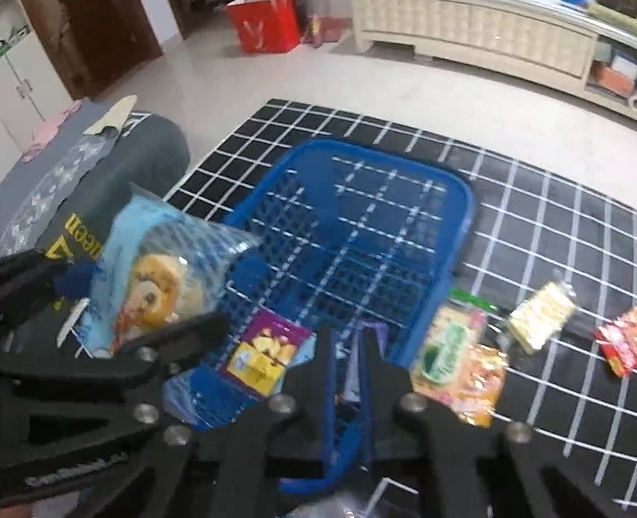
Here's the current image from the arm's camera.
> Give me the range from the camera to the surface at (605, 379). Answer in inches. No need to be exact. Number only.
10
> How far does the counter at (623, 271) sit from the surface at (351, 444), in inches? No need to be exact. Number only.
15
